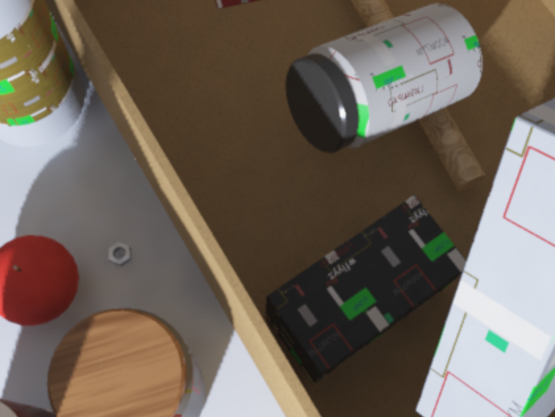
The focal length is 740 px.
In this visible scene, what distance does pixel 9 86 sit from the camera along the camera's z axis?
1.730 ft

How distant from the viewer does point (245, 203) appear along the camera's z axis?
60.7 centimetres

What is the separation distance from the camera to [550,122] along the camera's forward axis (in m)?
0.320

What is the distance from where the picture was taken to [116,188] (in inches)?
24.09

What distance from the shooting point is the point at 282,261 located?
593 mm

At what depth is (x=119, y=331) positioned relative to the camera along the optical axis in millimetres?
439

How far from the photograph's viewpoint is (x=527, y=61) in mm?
657

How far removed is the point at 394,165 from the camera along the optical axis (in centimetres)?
62.2

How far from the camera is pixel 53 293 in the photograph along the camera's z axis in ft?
1.744
